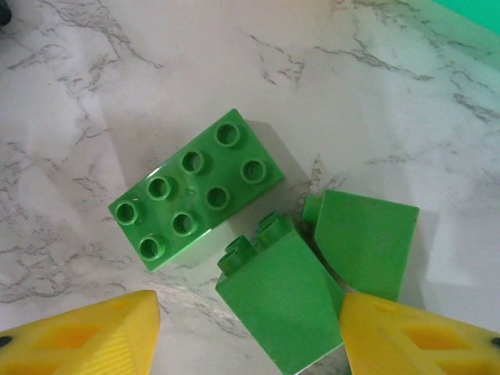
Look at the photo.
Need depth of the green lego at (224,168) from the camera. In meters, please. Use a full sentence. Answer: The camera sees the green lego at (224,168) at a depth of 0.111 meters.
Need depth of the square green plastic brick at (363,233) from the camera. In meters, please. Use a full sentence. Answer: The camera sees the square green plastic brick at (363,233) at a depth of 0.093 meters.
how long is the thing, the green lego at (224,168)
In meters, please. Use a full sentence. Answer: The actual length of the green lego at (224,168) is close to 0.062 meters.
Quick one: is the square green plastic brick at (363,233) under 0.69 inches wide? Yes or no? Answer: no
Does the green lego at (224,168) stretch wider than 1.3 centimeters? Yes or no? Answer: yes
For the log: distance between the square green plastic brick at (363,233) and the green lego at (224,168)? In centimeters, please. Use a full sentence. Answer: The real-world distance between the square green plastic brick at (363,233) and the green lego at (224,168) is approximately 5.2 centimeters.
